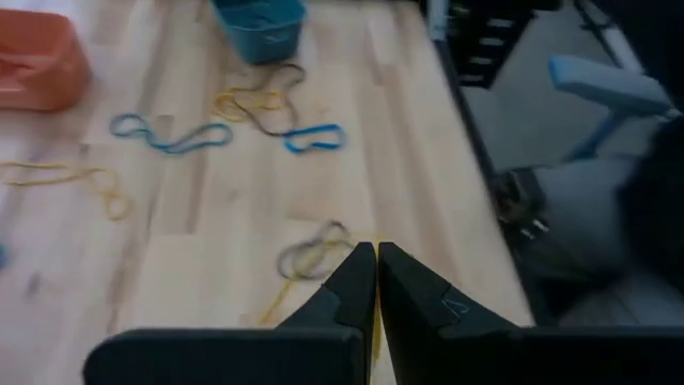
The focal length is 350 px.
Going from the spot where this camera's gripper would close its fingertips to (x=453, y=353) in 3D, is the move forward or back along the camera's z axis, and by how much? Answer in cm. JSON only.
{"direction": "back", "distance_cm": 6.0}

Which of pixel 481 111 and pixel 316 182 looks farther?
pixel 481 111

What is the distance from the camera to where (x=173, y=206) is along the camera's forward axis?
1.135 ft

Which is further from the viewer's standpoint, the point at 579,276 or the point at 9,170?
the point at 579,276

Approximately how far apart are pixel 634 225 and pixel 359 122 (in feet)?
1.701

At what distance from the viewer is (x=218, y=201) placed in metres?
0.356

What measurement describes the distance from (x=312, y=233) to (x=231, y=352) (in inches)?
12.45

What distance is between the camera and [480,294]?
33.9 cm

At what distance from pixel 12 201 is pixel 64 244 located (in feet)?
0.244

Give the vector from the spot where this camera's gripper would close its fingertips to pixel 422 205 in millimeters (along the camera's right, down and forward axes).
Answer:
(76, -8, 275)

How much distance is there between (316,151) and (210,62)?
20.1 centimetres

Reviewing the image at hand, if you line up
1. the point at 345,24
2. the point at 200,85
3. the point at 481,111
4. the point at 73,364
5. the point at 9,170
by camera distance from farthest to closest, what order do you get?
the point at 345,24 > the point at 481,111 > the point at 200,85 > the point at 9,170 > the point at 73,364

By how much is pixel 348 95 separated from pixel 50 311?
382mm

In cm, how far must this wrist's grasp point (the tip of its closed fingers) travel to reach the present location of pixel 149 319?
26.6

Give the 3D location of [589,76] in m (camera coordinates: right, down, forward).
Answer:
(0.422, -0.206, 0.591)

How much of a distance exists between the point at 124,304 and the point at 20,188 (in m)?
0.168

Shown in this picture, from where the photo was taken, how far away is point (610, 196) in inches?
24.47

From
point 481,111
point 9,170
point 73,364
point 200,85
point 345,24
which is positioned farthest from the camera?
point 345,24

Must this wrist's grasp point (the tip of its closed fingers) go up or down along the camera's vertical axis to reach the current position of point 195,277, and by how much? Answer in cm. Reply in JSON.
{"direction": "down", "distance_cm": 5.5}

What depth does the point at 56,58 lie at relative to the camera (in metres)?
0.351

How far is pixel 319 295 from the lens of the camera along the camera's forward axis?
0.231 ft

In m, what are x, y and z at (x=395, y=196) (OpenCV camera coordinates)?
(0.057, 0.001, 0.387)

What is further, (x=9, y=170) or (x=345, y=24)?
(x=345, y=24)

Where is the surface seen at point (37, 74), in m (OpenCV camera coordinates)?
(-0.307, -0.121, 0.343)

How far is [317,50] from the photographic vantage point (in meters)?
0.501

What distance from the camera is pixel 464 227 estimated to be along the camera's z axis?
37.7cm

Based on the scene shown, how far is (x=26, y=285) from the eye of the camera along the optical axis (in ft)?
0.957
